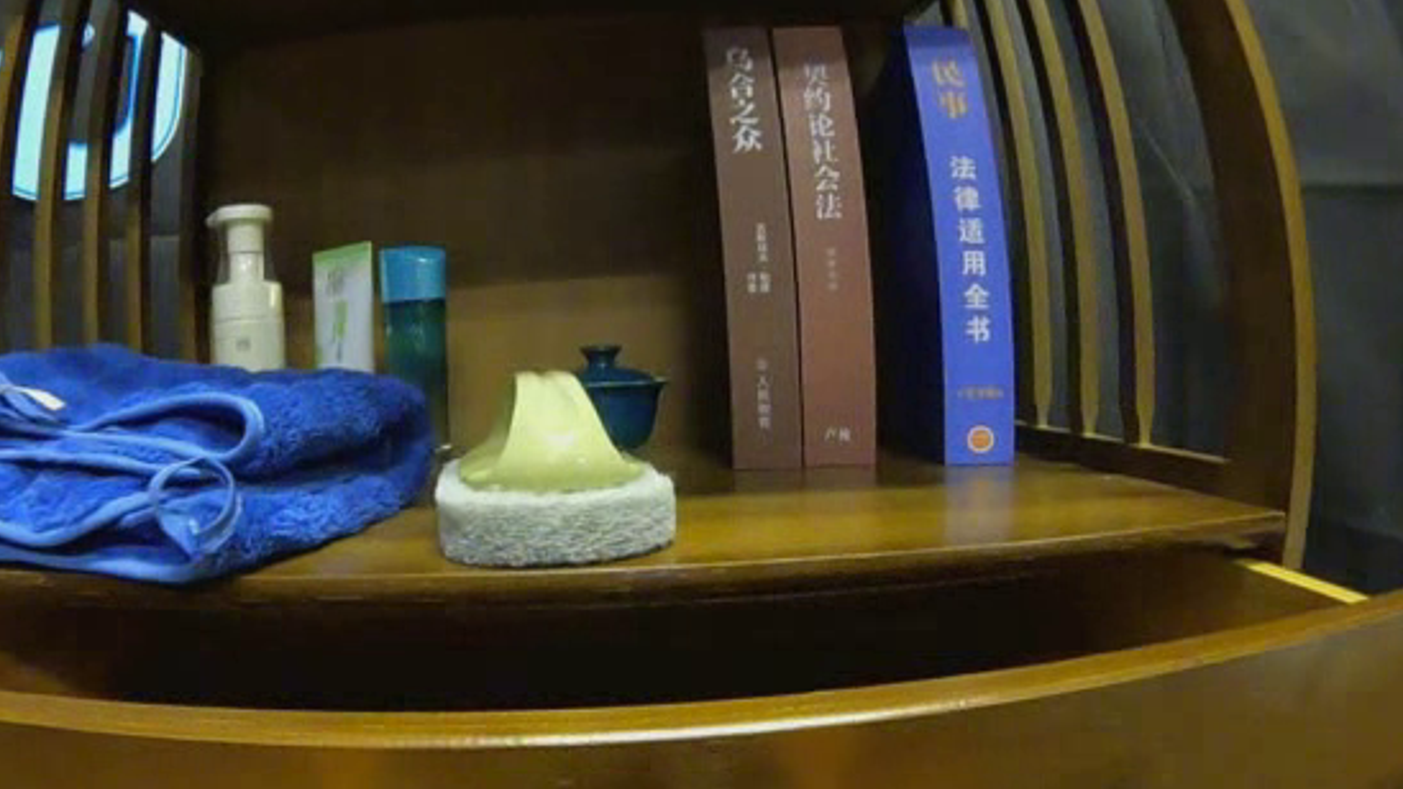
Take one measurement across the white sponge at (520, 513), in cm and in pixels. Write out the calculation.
Real size ≈ 6.8 cm
Opposite edges: (436, 513), (674, 513)
Size in pixels = 674 − 436 = 238 px
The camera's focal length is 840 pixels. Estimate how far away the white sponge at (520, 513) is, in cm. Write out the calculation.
Distance from the camera = focal length × real size / size in pixels = 840 × 6.8 / 238 = 24.0 cm
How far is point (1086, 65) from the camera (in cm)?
29.6
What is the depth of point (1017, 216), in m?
0.402
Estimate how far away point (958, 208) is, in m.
0.363
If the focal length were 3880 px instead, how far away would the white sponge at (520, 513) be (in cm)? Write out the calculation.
Distance from the camera = focal length × real size / size in pixels = 3880 × 6.8 / 238 = 110.9 cm
